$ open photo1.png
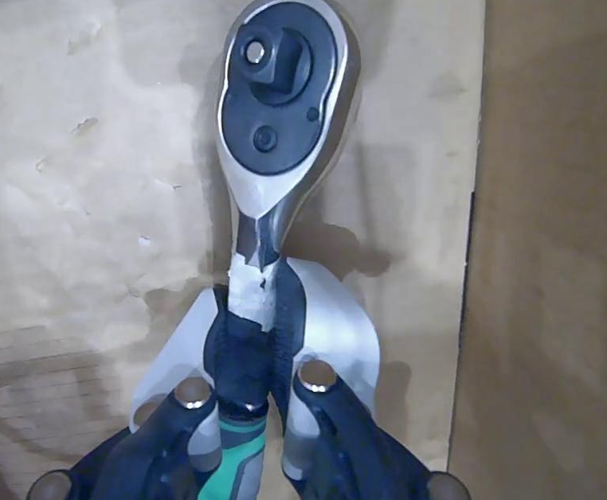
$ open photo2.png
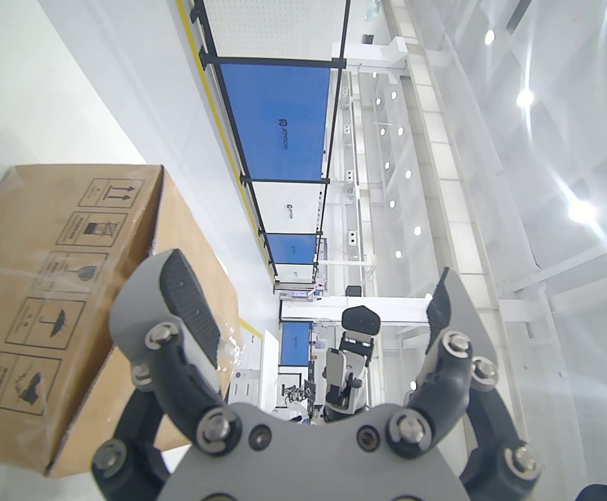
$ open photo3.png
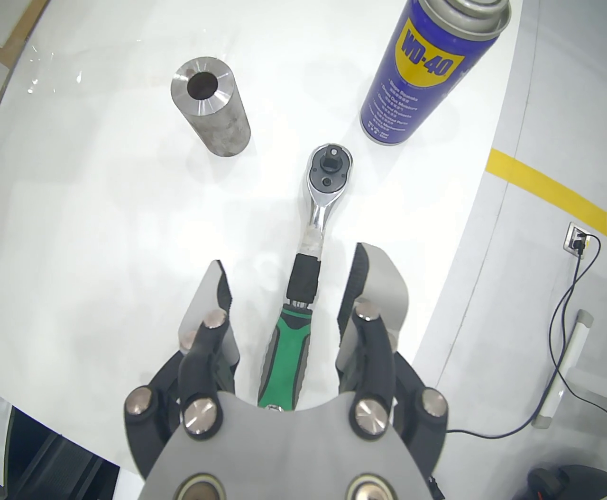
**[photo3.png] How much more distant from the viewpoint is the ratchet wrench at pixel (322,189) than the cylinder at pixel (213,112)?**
around 0.031 m

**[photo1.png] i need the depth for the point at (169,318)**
around 0.146 m

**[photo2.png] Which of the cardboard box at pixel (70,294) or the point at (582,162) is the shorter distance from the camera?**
the cardboard box at pixel (70,294)

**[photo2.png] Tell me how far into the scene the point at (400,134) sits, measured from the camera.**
around 6.461 m

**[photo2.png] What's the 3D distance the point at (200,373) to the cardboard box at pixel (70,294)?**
around 0.167 m

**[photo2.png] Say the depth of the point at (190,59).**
around 1.890 m

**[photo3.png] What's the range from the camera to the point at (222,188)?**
around 0.178 m

